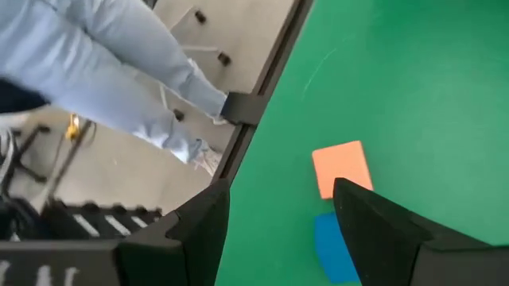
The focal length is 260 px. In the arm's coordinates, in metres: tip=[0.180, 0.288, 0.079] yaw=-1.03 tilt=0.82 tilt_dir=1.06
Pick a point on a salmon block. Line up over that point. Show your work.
Salmon block: at (342, 168)
Spot straight below the gripper: (324, 204)
Error right in the image ≈ 0.017 m
Error up in the image ≈ 0.020 m
Image right, in the arm's axes = (cos(yaw), sin(yaw)) = (cos(-1.03), sin(-1.03)) = (0.515, -0.857)
Image up, in the arm's axes = (-sin(yaw), cos(yaw)) = (0.857, 0.515)
Move = error right × image right + error up × image up = 0.017 × (0.515, -0.857) + 0.020 × (0.857, 0.515) = (0.026, -0.004) m
Target = tip + move = (0.180, 0.288) + (0.026, -0.004) = (0.206, 0.284) m
Length of the move = √(0.026² + (-0.004)²) = 0.026 m
Lined up before the move (within 0.02 m)? 0.026 ≥ 0.02, so no
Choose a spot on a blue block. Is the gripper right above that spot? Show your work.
Blue block: at (332, 237)
Spot straight below the gripper: (324, 204)
Error right in the image ≈ 0.008 m
Error up in the image ≈ -0.020 m
Image right, in the arm's axes = (cos(yaw), sin(yaw)) = (cos(-1.03), sin(-1.03)) = (0.515, -0.857)
Image up, in the arm's axes = (-sin(yaw), cos(yaw)) = (0.857, 0.515)
Move = error right × image right + error up × image up = 0.008 × (0.515, -0.857) + (-0.020) × (0.857, 0.515) = (-0.013, -0.017) m
Target = tip + move = (0.180, 0.288) + (-0.013, -0.017) = (0.167, 0.271) m
Length of the move = √((-0.013)² + (-0.017)²) = 0.021 m
Lined up (within 0.02 m)? 0.021 ≥ 0.02, so no
